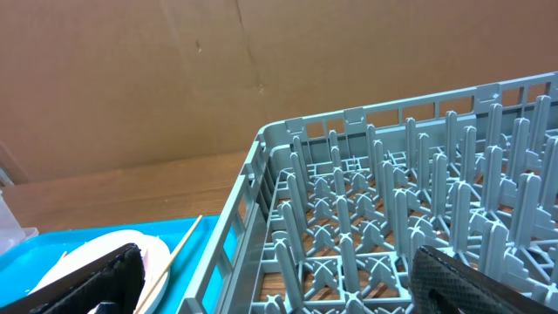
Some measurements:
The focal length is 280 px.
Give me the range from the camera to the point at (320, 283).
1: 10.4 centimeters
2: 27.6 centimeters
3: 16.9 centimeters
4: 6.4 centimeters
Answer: 2: 27.6 centimeters
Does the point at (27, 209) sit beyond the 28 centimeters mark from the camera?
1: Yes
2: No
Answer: 1: Yes
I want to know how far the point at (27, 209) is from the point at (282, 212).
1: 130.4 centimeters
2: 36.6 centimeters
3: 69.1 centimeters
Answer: 3: 69.1 centimeters
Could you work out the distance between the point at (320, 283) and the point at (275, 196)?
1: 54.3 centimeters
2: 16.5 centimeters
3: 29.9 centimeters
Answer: 2: 16.5 centimeters
